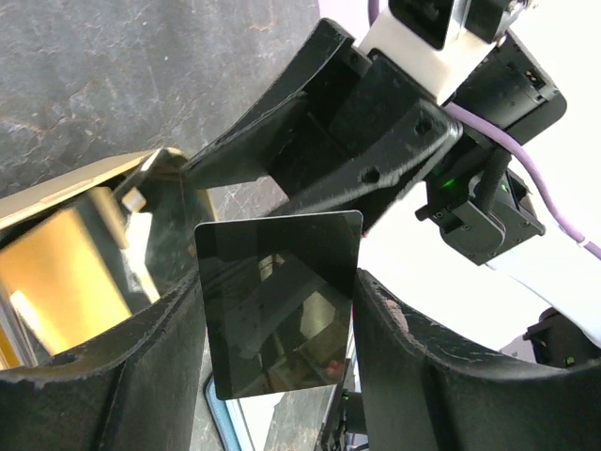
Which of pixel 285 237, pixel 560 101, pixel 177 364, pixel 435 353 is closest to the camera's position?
pixel 435 353

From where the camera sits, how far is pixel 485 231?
0.298 metres

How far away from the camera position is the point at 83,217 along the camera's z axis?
154mm

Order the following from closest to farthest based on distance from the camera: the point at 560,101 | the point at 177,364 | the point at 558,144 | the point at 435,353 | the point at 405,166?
the point at 435,353
the point at 177,364
the point at 405,166
the point at 560,101
the point at 558,144

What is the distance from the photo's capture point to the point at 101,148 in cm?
21.7

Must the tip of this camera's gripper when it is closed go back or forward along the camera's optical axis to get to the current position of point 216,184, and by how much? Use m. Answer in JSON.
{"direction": "forward", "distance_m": 0.080}

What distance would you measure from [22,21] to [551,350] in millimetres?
526

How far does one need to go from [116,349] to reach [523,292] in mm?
889

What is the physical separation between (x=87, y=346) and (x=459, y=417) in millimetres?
70

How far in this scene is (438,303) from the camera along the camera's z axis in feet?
2.910

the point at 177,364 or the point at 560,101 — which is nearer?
the point at 177,364

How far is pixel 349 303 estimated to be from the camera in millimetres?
147

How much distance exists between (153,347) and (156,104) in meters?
0.219

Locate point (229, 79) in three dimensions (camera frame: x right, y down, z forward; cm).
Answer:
(-6.5, -13.3, 36.8)

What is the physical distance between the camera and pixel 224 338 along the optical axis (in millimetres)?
143

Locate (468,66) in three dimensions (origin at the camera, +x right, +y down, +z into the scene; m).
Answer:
(0.083, -0.079, 0.205)

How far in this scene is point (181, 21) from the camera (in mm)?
299

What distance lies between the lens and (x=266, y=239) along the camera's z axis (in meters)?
0.127

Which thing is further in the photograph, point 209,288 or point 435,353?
point 209,288

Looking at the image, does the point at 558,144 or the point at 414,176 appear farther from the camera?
the point at 558,144

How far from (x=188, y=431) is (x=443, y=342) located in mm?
75

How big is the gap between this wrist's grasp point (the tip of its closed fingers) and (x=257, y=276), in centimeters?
1.7

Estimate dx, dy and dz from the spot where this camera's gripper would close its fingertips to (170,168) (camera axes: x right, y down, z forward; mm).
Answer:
(-58, -48, 53)

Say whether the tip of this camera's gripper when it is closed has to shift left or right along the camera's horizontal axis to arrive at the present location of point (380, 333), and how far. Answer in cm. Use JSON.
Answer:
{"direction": "right", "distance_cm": 2.8}

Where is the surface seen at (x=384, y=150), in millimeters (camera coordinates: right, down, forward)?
(39, -35, 192)

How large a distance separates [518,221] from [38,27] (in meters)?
0.325

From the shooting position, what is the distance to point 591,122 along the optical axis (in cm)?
69.0
